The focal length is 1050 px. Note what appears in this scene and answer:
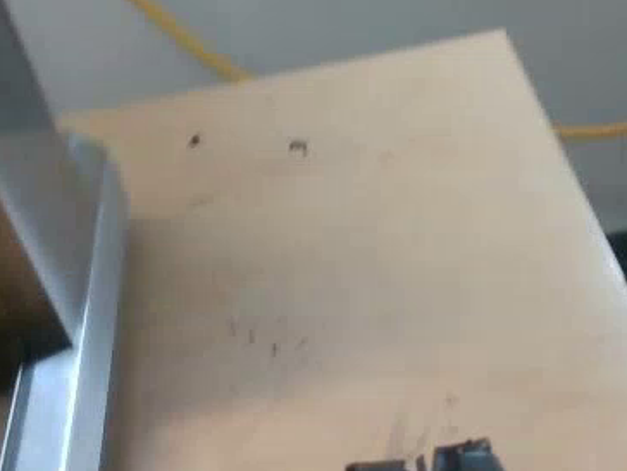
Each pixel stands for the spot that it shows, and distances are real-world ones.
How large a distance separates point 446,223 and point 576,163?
0.955 meters

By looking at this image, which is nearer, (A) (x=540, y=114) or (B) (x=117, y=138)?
(A) (x=540, y=114)

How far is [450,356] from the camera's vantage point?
509mm

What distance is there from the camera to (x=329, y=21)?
1.312 metres

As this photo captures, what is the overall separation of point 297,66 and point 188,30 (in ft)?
0.456

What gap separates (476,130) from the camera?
66.8 centimetres

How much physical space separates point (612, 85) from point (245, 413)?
104.0 centimetres

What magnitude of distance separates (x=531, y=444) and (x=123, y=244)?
0.258 metres

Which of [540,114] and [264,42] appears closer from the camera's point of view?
[540,114]

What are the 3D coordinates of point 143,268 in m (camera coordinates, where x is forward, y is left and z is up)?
(0.616, 0.097, -0.019)

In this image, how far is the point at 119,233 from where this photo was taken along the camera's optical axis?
590 millimetres

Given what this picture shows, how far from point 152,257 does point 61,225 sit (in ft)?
0.352

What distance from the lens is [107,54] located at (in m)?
1.310

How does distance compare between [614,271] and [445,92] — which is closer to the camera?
[614,271]

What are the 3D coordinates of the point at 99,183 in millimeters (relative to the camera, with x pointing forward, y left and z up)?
(592, 116, 28)

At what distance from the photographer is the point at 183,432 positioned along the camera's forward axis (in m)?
0.504

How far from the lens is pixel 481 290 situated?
0.544 metres

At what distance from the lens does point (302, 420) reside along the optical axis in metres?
0.495

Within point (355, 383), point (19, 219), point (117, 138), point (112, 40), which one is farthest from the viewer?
point (112, 40)

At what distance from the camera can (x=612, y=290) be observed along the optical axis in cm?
52.4

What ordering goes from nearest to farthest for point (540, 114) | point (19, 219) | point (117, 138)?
point (19, 219) → point (540, 114) → point (117, 138)

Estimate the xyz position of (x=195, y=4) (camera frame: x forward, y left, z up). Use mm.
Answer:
(1284, 137, 272)

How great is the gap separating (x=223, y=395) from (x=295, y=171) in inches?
7.63
